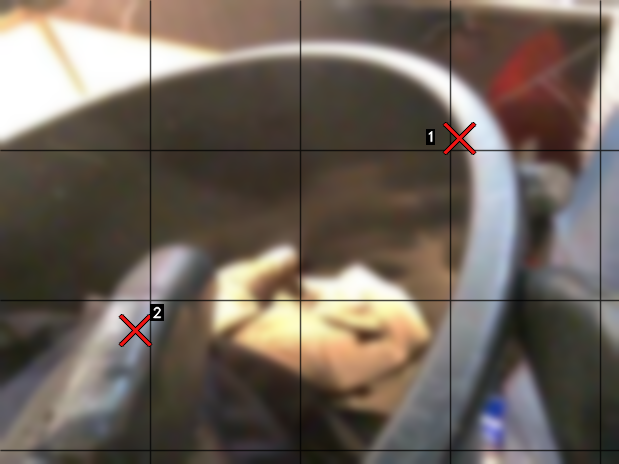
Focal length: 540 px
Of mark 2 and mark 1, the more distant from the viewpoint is mark 1.
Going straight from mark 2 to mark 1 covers 12cm.
